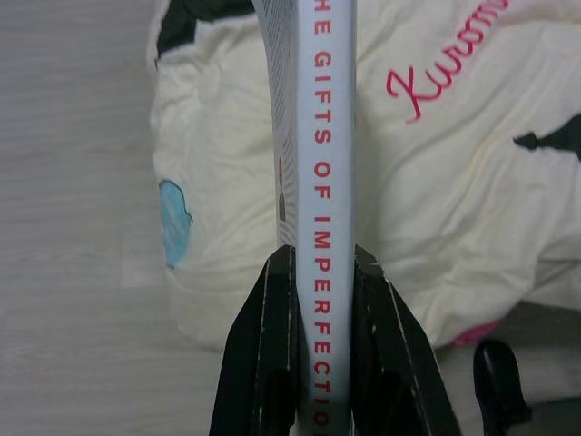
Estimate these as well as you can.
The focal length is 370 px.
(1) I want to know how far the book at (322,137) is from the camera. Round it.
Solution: I'd say 7 cm.
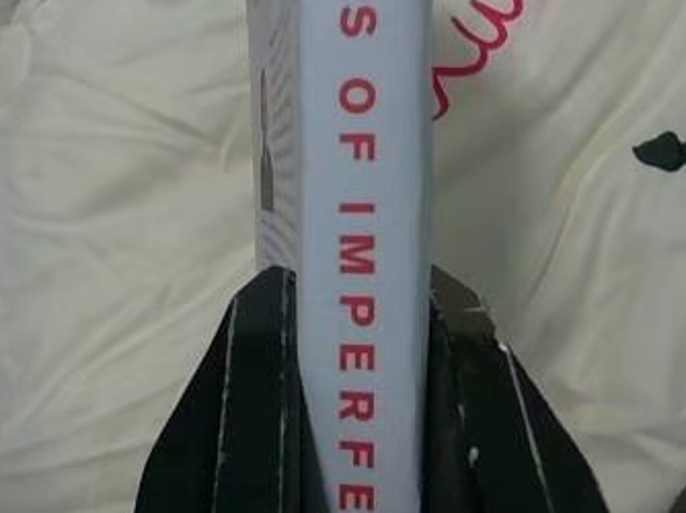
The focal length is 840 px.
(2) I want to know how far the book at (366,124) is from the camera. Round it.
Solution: I'd say 7 cm.
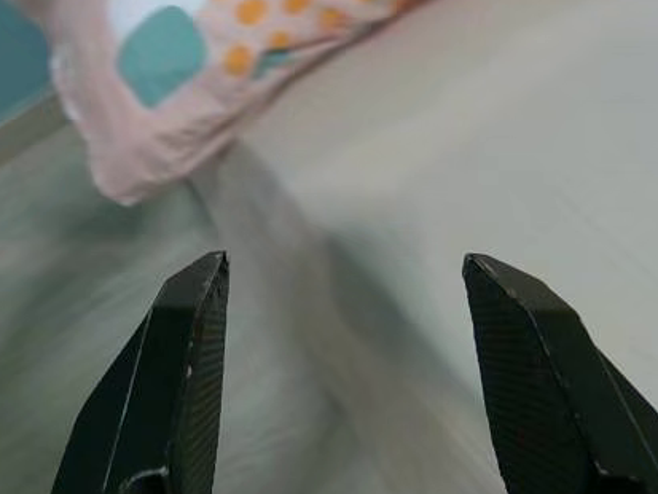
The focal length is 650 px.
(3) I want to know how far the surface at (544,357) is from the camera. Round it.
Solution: I'd say 8 cm.
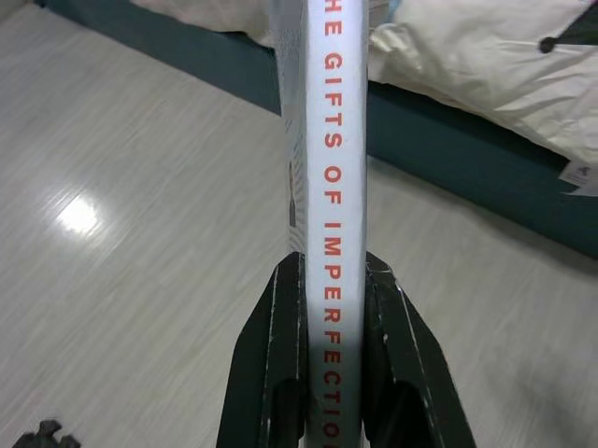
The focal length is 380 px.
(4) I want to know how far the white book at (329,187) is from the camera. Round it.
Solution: I'd say 7 cm.
